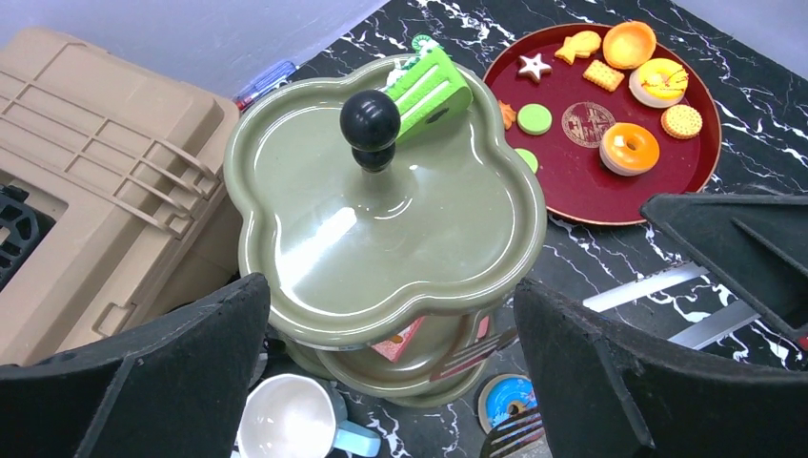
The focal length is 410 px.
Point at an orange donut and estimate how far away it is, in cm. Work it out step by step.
Location: (630, 145)
Opposite edges: (599, 149), (658, 149)
Apparent size = 658 - 599 = 59 px
Real size: about 7.2 cm
Depth = focal length * real size / apparent size = 410 * 7.2 / 59 = 50.0 cm
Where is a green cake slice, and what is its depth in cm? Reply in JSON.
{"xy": [430, 93], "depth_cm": 24.0}
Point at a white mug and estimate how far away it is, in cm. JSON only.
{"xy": [295, 426], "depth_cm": 33.8}
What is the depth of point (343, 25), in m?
0.618
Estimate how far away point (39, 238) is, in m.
0.292
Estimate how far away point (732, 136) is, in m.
0.531
